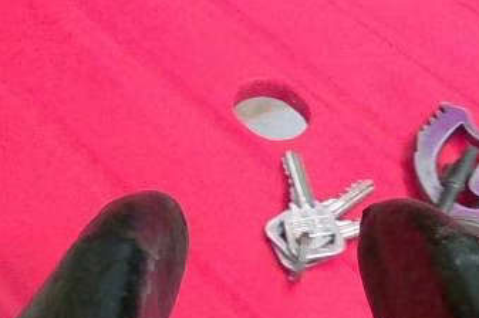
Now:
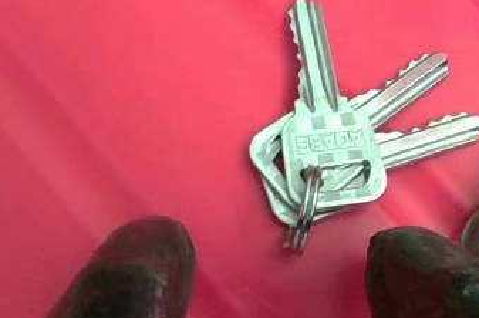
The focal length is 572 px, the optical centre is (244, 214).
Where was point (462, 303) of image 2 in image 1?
on the gripper
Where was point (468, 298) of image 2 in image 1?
on the gripper
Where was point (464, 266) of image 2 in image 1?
on the gripper
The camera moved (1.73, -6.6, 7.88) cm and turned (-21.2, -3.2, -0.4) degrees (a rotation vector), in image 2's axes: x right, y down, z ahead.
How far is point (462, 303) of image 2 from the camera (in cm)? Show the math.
Match in image 1: it moves with the camera, so can't triangulate
Depth by eye ≈ 6.8 cm
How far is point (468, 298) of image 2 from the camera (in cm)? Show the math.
Match in image 1: it moves with the camera, so can't triangulate
Depth by eye ≈ 6.8 cm
